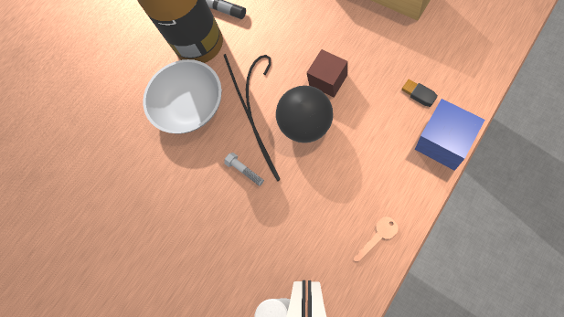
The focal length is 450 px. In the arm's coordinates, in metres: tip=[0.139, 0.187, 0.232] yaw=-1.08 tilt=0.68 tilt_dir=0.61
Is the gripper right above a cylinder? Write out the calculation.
Cylinder: pixel (271, 313)
Where the gripper would land, going straight down: (333, 292)
Offset right in the image ≈ -0.042 m
Offset up in the image ≈ -0.016 m
Image right, in the arm's axes = (cos(yaw), sin(yaw)) = (cos(-1.08), sin(-1.08)) = (0.471, -0.882)
Image up, in the arm's axes = (-sin(yaw), cos(yaw)) = (0.882, 0.471)
Move = offset right * image right + offset up * image up = -0.042 * (0.471, -0.882) + (-0.016) * (0.882, 0.471) = (-0.034, 0.030) m
Target = tip + move = (0.139, 0.187) + (-0.034, 0.030) = (0.105, 0.217) m
Distance to move = sqrt((-0.034)^2 + 0.030^2) = 0.045 m
Lined up (within 0.02 m)? 0.045 >= 0.02, so no
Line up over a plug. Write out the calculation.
Plug: pixel (420, 93)
Where the gripper would land, going straight down: (333, 292)
Offset right in the image ≈ 0.090 m
Offset up in the image ≈ 0.190 m
Image right, in the arm's axes = (cos(yaw), sin(yaw)) = (cos(-1.08), sin(-1.08)) = (0.471, -0.882)
Image up, in the arm's axes = (-sin(yaw), cos(yaw)) = (0.882, 0.471)
Move = offset right * image right + offset up * image up = 0.090 * (0.471, -0.882) + 0.190 * (0.882, 0.471) = (0.210, 0.010) m
Target = tip + move = (0.139, 0.187) + (0.210, 0.010) = (0.349, 0.197) m
Distance to move = sqrt(0.210^2 + 0.010^2) = 0.210 m
Lined up to begin with (within 0.02 m)? 0.210 >= 0.02, so no
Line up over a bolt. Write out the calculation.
Bolt: pixel (242, 168)
Where the gripper would land, going straight down: (333, 292)
Offset right in the image ≈ -0.088 m
Offset up in the image ≈ 0.113 m
Image right, in the arm's axes = (cos(yaw), sin(yaw)) = (cos(-1.08), sin(-1.08)) = (0.471, -0.882)
Image up, in the arm's axes = (-sin(yaw), cos(yaw)) = (0.882, 0.471)
Move = offset right * image right + offset up * image up = -0.088 * (0.471, -0.882) + 0.113 * (0.882, 0.471) = (0.058, 0.131) m
Target = tip + move = (0.139, 0.187) + (0.058, 0.131) = (0.197, 0.318) m
Distance to move = sqrt(0.058^2 + 0.131^2) = 0.143 m
Lined up to begin with (within 0.02 m)? 0.143 >= 0.02, so no
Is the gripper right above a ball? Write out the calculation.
Ball: pixel (304, 114)
Where the gripper would land, going straight down: (333, 292)
Offset right in the image ≈ -0.022 m
Offset up in the image ≈ 0.151 m
Image right, in the arm's axes = (cos(yaw), sin(yaw)) = (cos(-1.08), sin(-1.08)) = (0.471, -0.882)
Image up, in the arm's axes = (-sin(yaw), cos(yaw)) = (0.882, 0.471)
Move = offset right * image right + offset up * image up = -0.022 * (0.471, -0.882) + 0.151 * (0.882, 0.471) = (0.123, 0.091) m
Target = tip + move = (0.139, 0.187) + (0.123, 0.091) = (0.262, 0.278) m
Distance to move = sqrt(0.123^2 + 0.091^2) = 0.153 m
Lined up (within 0.02 m)? 0.153 >= 0.02, so no
